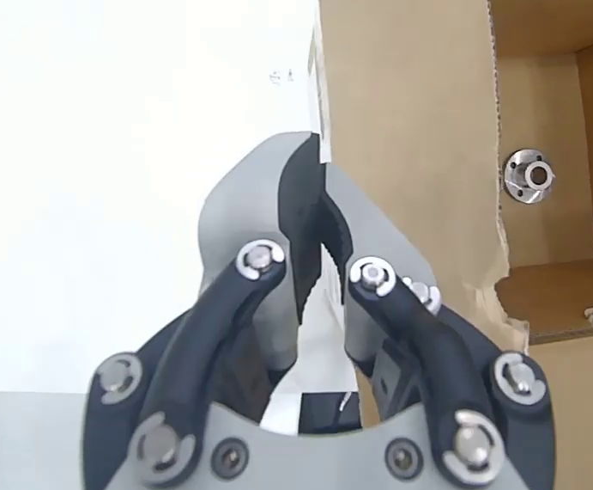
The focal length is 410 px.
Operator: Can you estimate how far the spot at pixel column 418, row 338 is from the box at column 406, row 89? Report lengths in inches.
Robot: The Euclidean distance from the box at column 406, row 89 to the spot at pixel column 418, row 338 measures 5.4 in.
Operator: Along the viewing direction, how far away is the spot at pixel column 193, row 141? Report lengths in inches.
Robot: The spot at pixel column 193, row 141 lies at roughly 15.6 in from the camera.
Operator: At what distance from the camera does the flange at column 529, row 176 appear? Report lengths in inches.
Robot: From the look of it, the flange at column 529, row 176 is 15.5 in from the camera.
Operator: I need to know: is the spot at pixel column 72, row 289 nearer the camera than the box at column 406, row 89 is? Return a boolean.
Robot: False
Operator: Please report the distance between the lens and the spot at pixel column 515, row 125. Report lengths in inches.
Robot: From the look of it, the spot at pixel column 515, row 125 is 15.7 in from the camera.
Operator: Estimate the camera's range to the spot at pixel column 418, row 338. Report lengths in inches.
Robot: The spot at pixel column 418, row 338 is at a depth of 3.1 in.
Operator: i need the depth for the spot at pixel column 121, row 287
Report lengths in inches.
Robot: The distance from the camera to the spot at pixel column 121, row 287 is 16.4 in.
